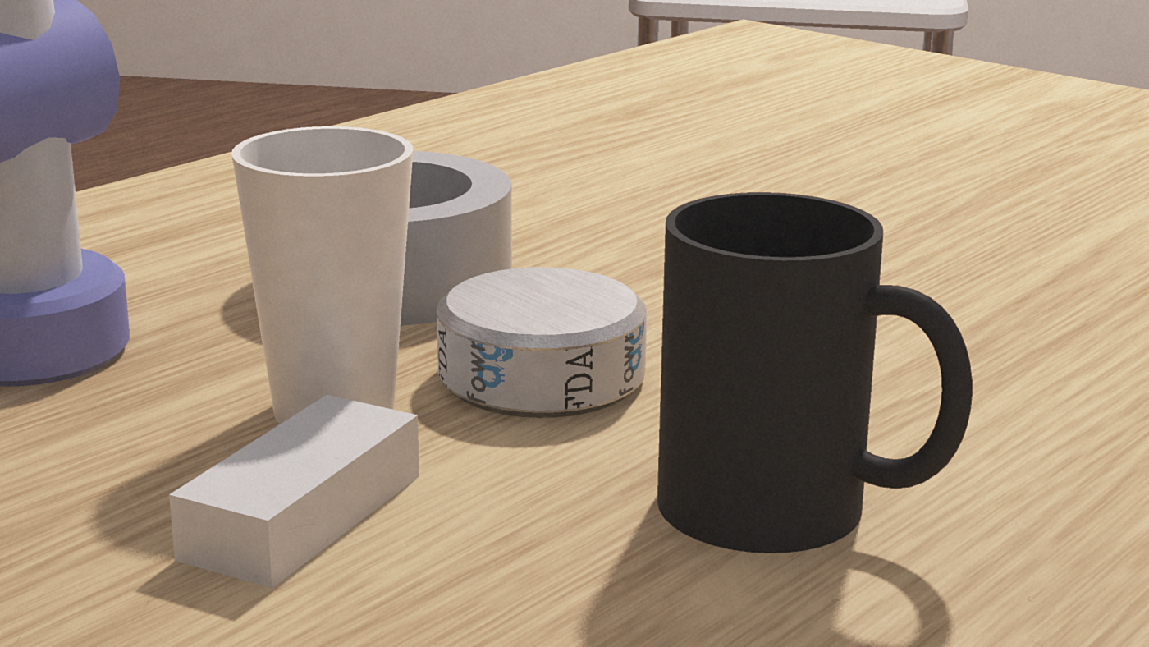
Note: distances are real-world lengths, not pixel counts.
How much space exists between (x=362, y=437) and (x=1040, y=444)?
258 mm

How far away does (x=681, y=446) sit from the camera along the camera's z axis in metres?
0.599

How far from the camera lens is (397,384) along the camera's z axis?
725mm

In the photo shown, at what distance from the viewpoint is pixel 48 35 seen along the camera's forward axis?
2.289 feet

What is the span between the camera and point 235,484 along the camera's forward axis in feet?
1.923

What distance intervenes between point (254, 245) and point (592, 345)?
134 mm

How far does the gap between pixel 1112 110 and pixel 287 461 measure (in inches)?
28.63

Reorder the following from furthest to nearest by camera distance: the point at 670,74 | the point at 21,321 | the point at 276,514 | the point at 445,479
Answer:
the point at 670,74 → the point at 21,321 → the point at 445,479 → the point at 276,514

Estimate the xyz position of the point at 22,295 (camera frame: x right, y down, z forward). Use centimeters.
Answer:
(-22.3, -1.1, 71.8)

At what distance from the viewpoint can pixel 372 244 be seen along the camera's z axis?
2.135 ft

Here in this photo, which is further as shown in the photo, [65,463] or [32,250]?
[32,250]

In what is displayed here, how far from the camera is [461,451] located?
667mm

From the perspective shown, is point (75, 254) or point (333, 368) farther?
point (75, 254)

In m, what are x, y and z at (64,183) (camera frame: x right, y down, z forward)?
(-0.206, -0.057, 0.721)

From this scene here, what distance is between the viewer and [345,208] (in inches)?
25.14

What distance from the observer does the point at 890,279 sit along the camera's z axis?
2.780 ft

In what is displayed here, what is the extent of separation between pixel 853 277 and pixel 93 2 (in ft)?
11.294

